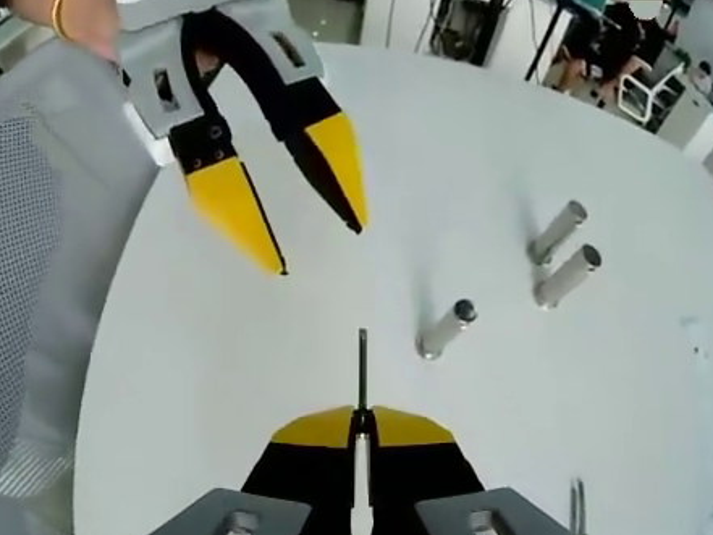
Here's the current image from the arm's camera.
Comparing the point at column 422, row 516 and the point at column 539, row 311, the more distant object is the point at column 539, row 311.
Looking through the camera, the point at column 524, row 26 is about 1424mm away.
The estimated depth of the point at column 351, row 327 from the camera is 222mm.
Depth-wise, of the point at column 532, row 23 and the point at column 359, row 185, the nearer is the point at column 359, row 185.
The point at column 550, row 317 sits 243mm from the camera.
